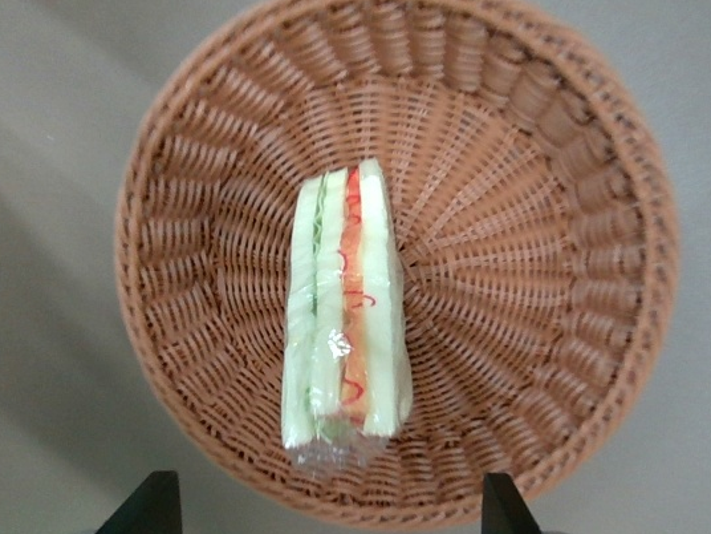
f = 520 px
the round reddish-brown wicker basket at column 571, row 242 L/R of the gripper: right
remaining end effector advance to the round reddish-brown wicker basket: 140 millimetres
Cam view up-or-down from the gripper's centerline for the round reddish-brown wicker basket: up
